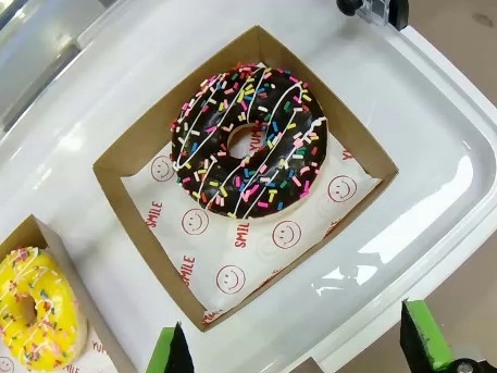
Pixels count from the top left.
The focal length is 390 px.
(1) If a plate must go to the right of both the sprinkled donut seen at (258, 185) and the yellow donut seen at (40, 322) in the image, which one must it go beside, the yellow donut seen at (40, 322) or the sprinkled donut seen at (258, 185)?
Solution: the sprinkled donut
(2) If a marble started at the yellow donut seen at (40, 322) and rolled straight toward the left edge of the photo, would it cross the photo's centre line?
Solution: no
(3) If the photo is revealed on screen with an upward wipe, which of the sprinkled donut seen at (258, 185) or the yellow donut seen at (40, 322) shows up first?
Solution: the yellow donut
